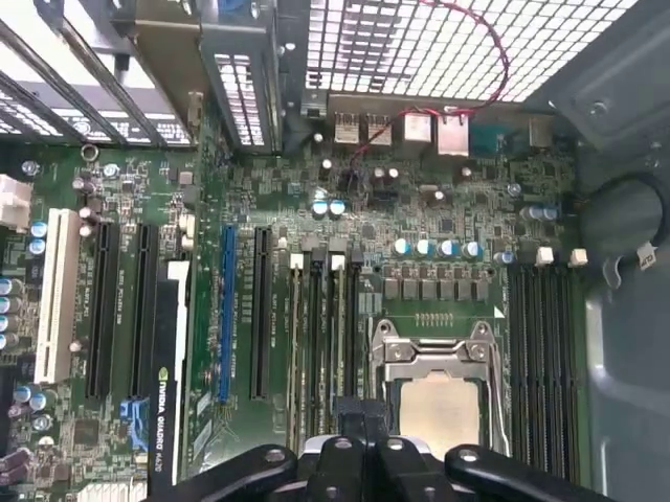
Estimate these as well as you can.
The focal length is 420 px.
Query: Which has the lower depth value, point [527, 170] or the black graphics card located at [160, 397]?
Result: the black graphics card located at [160, 397]
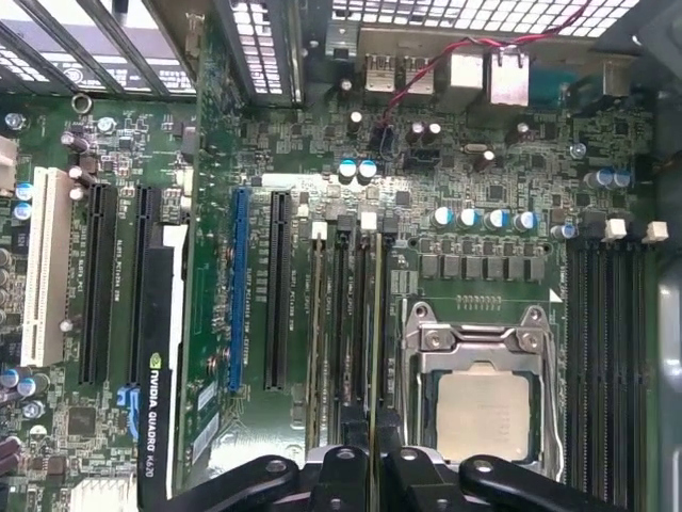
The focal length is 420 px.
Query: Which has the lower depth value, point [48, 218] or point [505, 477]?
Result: point [505, 477]
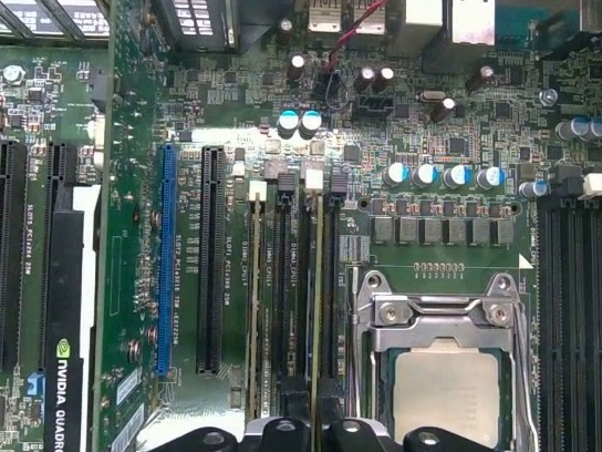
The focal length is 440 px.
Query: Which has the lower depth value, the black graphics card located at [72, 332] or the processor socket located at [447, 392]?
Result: the black graphics card
